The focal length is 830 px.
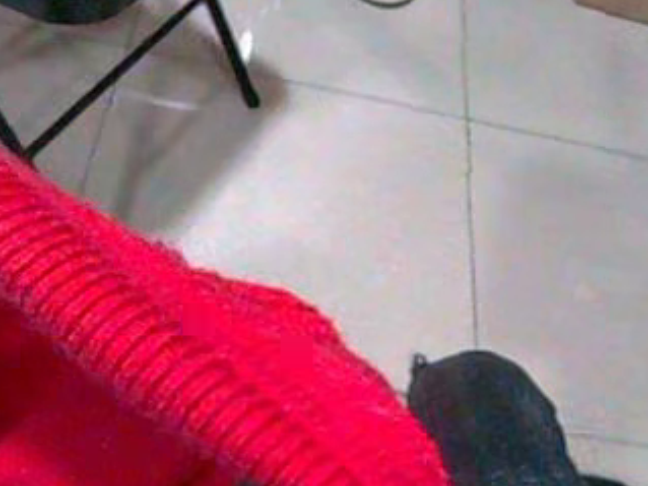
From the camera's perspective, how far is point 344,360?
72 millimetres

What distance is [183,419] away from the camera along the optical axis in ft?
0.21

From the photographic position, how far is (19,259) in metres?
0.07

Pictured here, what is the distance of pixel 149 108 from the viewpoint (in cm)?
117.7

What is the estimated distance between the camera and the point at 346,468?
0.06 m

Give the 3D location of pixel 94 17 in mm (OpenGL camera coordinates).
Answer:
(-223, 217, -828)

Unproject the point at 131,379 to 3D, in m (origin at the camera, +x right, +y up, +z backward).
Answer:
(-0.015, -0.011, -0.063)

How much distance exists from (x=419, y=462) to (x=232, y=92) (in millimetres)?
1183

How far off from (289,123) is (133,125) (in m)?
0.22

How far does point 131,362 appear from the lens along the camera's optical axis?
0.06 meters

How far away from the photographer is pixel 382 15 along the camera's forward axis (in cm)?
135.8

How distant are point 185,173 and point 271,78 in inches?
8.78

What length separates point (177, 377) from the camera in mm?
63

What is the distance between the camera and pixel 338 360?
0.07 metres

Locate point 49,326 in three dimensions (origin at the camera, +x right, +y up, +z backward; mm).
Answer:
(-22, -7, -65)

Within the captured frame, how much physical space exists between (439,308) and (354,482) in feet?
3.22
